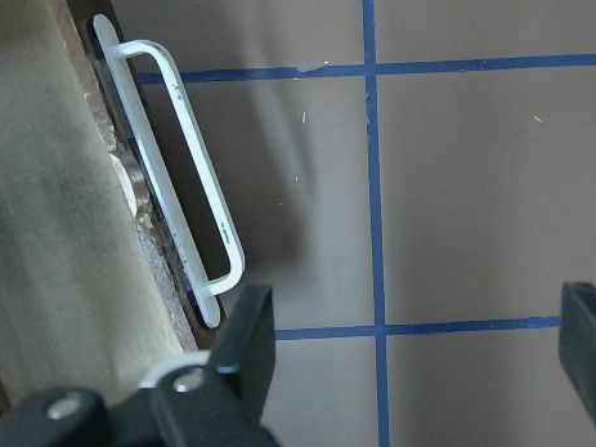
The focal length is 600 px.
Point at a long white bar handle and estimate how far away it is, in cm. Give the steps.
Pixel: (116, 53)
Edges: (133, 42), (224, 291)
Size in pixels = √((224 - 133)² + (291 - 42)²) = 265 px
Real size ≈ 16.4 cm
Depth = focal length · real size / size in pixels = 600 · 16.4 / 265 = 37.1 cm
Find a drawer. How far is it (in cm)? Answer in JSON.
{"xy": [71, 289], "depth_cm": 41.3}
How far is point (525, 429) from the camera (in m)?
0.566
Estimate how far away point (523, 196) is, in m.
0.536
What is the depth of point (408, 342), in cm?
55.2
